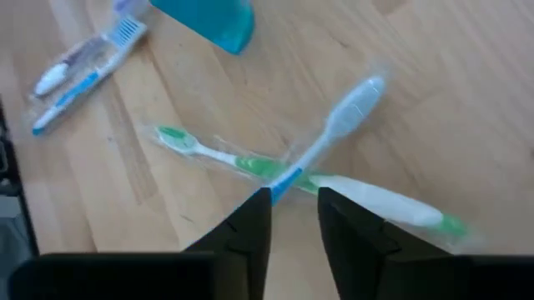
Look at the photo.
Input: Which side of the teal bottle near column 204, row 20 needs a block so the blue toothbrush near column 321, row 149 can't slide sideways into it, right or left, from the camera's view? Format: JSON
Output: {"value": "right"}
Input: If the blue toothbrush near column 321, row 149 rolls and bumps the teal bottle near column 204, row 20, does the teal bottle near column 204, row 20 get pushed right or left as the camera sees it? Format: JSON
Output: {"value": "left"}
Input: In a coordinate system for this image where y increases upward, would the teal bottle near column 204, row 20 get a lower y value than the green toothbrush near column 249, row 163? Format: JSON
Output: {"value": "no"}
